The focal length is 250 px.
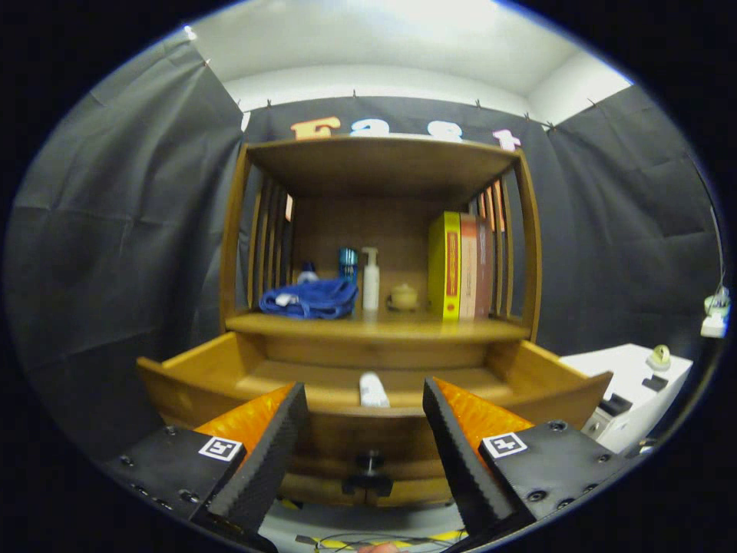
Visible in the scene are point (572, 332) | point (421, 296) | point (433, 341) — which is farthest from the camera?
point (572, 332)

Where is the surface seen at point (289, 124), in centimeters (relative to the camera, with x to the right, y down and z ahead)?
(-50.8, -114.2, 128.5)

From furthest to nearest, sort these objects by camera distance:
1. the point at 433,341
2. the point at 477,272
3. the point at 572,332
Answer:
the point at 572,332 > the point at 477,272 > the point at 433,341

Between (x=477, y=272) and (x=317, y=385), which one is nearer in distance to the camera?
(x=317, y=385)

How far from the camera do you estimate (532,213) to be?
39.8cm

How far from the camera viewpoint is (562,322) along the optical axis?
1079 millimetres

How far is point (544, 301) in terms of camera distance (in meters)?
1.109

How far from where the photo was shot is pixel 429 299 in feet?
2.353

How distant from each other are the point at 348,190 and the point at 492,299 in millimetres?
533

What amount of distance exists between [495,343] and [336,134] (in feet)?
4.805

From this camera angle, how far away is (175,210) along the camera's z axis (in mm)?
736

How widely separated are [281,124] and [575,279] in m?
2.119

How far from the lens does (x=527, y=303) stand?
1.327ft

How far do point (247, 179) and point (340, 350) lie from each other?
457 millimetres

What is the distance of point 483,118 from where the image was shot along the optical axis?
4.131 feet

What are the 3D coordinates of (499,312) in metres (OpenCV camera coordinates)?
(0.309, 0.094, 0.531)

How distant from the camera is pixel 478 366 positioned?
48.0cm

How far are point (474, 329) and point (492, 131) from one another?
159.8 cm

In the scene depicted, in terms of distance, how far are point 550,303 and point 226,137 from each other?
6.860 ft

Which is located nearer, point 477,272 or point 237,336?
point 237,336

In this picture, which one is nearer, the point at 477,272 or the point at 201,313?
the point at 477,272

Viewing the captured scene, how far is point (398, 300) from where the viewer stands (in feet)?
2.227

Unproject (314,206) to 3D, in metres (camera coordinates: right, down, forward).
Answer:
(-0.177, -0.263, 0.787)
